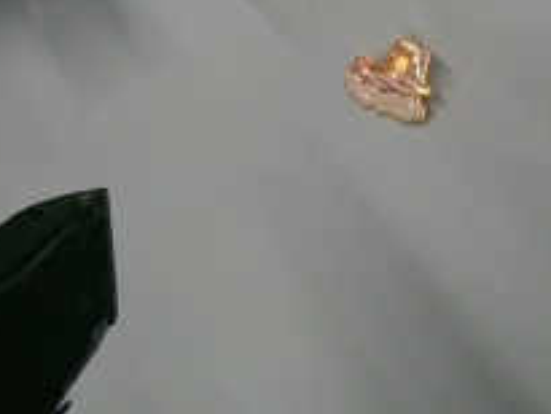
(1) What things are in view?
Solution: A small shiny gold-pink object, a dark gripper finger, a grey surface
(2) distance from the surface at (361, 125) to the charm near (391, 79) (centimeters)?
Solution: 2.0
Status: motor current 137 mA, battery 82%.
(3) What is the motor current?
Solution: The motor current is 137 mA.
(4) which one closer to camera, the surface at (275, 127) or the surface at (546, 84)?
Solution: surface at (546, 84)
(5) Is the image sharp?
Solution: No, the image is rather soft and low in resolution.
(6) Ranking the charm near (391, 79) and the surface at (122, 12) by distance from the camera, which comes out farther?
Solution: surface at (122, 12)
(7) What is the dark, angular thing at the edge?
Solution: Probably a gripper finger
